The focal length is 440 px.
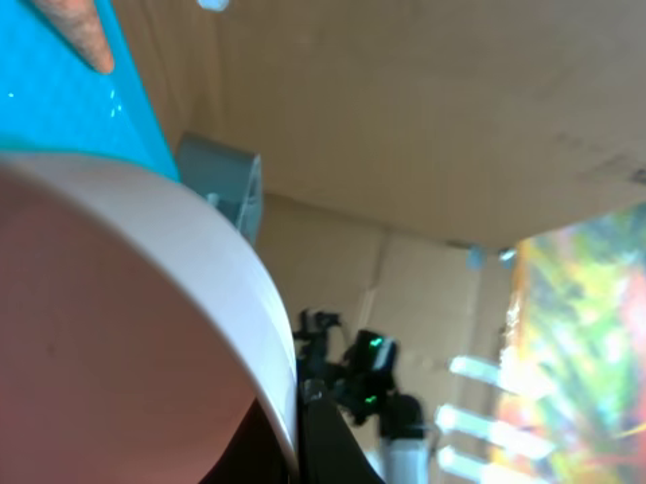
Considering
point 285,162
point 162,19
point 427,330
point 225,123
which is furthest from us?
point 427,330

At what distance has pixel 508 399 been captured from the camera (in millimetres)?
1376

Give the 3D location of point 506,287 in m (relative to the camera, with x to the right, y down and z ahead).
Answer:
(0.540, 0.133, 1.325)

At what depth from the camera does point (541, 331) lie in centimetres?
142.5

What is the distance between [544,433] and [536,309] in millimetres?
376

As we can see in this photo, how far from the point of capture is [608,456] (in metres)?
1.399

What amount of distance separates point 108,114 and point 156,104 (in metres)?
0.115

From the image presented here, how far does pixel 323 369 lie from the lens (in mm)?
630

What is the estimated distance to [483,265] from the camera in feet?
4.342

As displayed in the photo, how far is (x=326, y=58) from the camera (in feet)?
1.998

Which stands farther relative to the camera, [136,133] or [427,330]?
[427,330]

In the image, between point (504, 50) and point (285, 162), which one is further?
point (285, 162)

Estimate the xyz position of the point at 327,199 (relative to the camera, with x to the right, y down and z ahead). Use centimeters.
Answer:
(1.0, -10.9, 113.3)

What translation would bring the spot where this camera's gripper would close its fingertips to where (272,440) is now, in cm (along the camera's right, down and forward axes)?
(0.0, -0.4, -3.0)

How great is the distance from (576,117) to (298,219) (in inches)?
30.47

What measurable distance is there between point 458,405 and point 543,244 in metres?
0.611

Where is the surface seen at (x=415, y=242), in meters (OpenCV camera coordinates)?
(0.266, 0.002, 1.297)

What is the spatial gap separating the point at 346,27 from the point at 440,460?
1.150 metres

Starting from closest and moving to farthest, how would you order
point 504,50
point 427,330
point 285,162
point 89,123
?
point 89,123 → point 504,50 → point 285,162 → point 427,330

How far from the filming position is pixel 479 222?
107.3 cm

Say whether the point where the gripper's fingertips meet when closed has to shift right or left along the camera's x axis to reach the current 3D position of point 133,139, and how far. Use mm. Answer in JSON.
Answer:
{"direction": "left", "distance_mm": 162}

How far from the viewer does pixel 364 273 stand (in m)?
1.263

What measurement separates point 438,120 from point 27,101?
598mm

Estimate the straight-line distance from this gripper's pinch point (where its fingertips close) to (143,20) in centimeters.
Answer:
35.5

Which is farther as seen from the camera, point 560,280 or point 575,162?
point 560,280

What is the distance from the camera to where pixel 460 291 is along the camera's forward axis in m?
1.294

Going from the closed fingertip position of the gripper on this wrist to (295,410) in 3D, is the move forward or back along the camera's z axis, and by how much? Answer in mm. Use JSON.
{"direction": "back", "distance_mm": 21}
